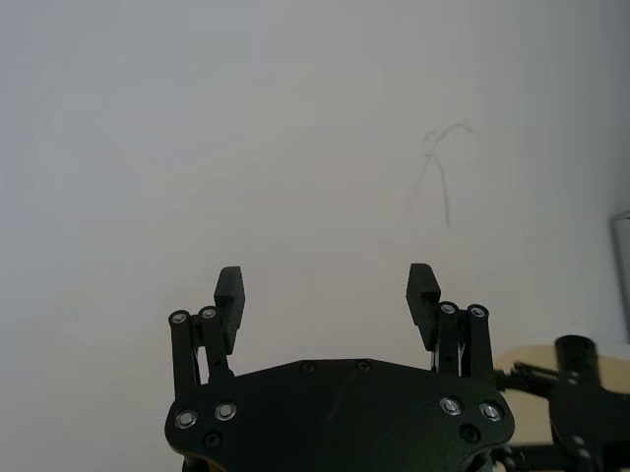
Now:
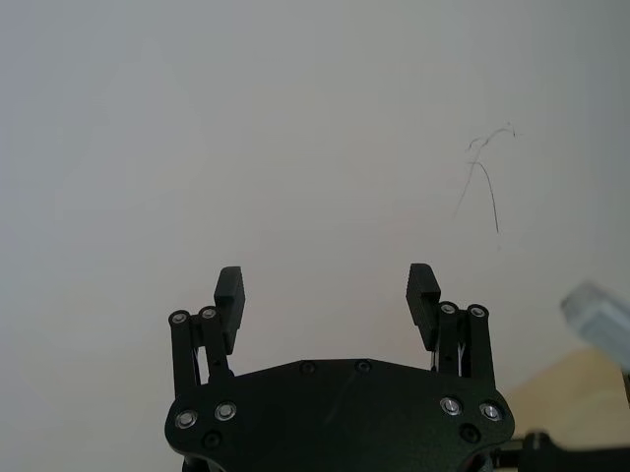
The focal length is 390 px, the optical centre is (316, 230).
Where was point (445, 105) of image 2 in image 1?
[403, 94]
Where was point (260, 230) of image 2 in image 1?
[199, 210]
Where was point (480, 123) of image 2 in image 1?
[437, 116]
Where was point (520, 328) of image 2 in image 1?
hidden
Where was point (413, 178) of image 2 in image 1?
[368, 166]
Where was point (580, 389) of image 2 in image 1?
hidden
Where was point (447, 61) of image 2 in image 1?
[407, 49]
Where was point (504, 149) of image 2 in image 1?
[459, 145]
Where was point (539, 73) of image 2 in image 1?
[496, 72]
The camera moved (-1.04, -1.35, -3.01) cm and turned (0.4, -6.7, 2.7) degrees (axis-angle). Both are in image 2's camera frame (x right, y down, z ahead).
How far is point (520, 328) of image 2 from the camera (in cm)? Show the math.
Match in image 1: hidden, so can't triangulate
Depth by eye ≈ 57.6 cm
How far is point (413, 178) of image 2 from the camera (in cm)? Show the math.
Match in image 1: (368, 166)
Lens distortion: small
Corrected for the turn = (368, 166) rotated by (-0.4, 6.7, -2.7) degrees = (412, 164)
Parallax in y = 164 − 178 = -14 px
Pixels from centre = 164 − 230 = -66 px
Depth = (focal length × move down − pixels from centre × move ahead) / parallax = (390 × (-1.35) − (-66) × (-3.01)) / (-14) = (-526.5 − 198.66) / (-14) = -725.16 / (-14) = 51.8 cm
